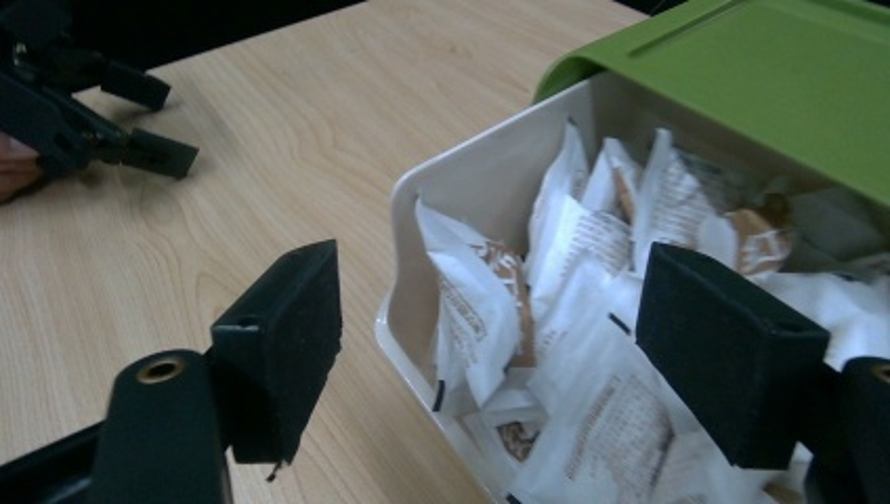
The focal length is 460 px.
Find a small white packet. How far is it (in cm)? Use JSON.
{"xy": [479, 326], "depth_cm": 13.6}
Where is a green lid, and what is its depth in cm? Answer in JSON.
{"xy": [773, 66], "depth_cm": 15.6}
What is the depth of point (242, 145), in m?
0.328
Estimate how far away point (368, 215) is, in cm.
28.3
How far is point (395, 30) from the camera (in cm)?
43.9
